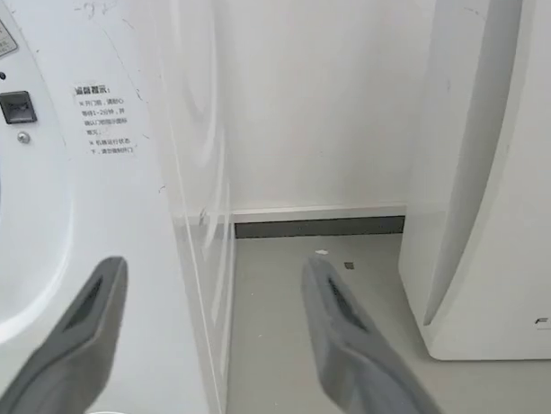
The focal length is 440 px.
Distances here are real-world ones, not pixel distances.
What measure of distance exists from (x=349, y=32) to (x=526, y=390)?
1.932 feet

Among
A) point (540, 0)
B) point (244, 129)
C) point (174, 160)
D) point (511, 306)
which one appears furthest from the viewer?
point (244, 129)

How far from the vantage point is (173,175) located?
0.33 meters

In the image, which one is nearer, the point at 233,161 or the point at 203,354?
the point at 203,354

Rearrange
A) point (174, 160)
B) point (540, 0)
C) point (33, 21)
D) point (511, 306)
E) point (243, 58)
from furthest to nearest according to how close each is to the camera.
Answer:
point (243, 58)
point (511, 306)
point (540, 0)
point (174, 160)
point (33, 21)

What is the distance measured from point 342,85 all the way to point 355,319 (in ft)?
2.45

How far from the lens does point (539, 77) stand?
1.436ft

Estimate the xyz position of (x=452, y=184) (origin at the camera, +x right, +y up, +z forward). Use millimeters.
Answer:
(204, 26, 562)

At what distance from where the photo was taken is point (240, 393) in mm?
636

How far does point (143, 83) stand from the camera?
0.28 metres

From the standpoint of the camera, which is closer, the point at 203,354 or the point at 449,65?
the point at 203,354

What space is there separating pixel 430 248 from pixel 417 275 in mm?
76

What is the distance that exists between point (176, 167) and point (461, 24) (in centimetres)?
35.5

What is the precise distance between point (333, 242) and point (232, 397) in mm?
415

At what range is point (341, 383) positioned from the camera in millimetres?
86

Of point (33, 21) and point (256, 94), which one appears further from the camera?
point (256, 94)

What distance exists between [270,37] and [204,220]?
0.40 m

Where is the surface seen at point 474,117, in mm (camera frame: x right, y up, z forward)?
(206, 93, 512)

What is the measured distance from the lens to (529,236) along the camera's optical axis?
0.54 m

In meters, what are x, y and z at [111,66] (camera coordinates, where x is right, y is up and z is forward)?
(-0.101, 0.086, 0.265)

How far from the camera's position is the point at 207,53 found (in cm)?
60.5

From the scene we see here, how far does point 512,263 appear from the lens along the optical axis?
1.831ft

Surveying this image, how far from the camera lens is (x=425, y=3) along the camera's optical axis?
0.74 meters
